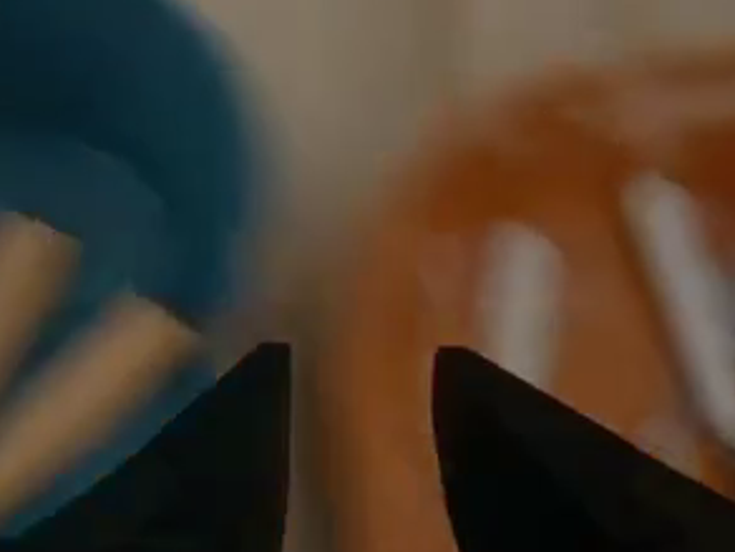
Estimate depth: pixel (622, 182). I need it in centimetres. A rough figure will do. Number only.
27
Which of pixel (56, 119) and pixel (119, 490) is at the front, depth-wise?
pixel (119, 490)
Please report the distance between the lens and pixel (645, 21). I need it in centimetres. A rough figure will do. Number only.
28
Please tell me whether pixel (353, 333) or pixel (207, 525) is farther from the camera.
pixel (353, 333)
